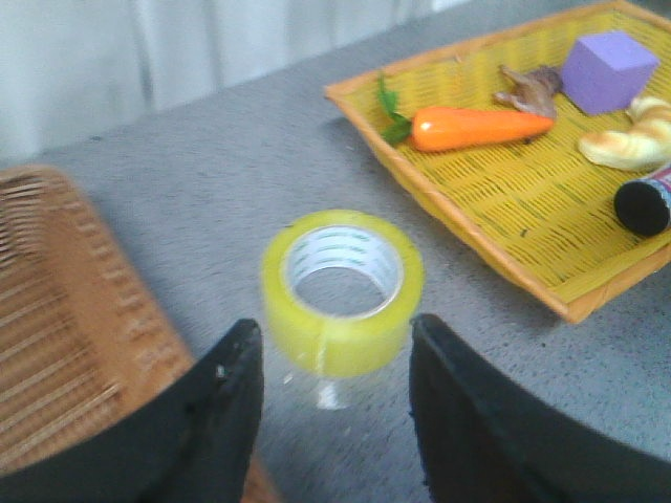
[INFO] depth offset the surface at (507, 218) relative to the surface at (311, 327): 11.9 centimetres
[INFO] depth offset the surface at (584, 367) relative to the surface at (315, 478): 5.8 centimetres
[INFO] the surface at (331, 482) depth value: 30.7 centimetres
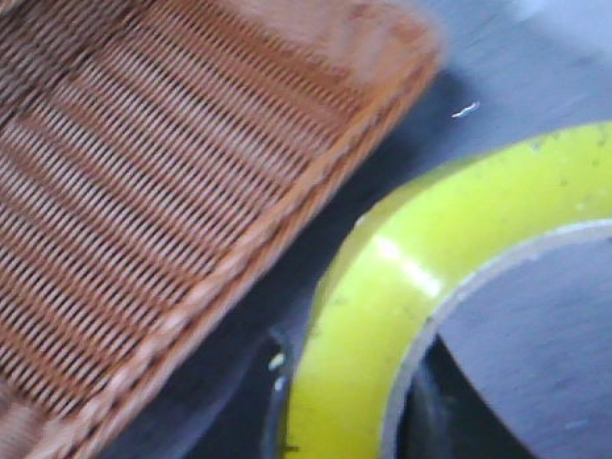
[INFO] depth offset the surface at (63, 74) relative to the surface at (57, 421): 9.6 centimetres
[INFO] the surface at (132, 36) depth value: 42.4 centimetres
